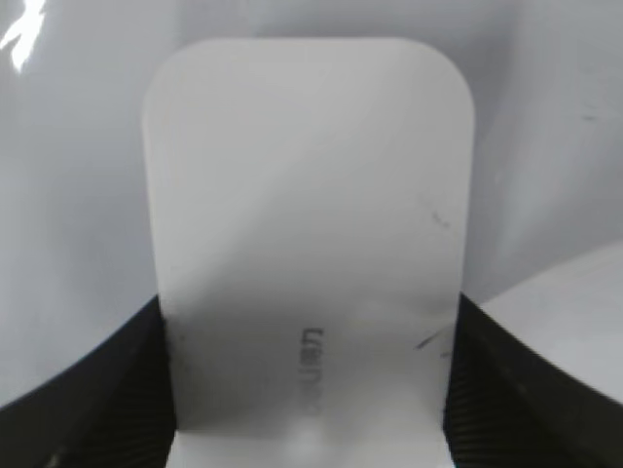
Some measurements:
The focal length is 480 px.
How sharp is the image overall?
The image is soft and blurry, with little fine detail.
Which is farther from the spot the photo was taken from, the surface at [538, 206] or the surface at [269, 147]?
The surface at [538, 206]
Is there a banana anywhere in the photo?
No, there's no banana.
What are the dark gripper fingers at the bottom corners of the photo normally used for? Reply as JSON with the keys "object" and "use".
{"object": "gripper fingers", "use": "grasping and holding objects"}
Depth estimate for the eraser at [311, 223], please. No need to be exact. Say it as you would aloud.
Nine centimetres
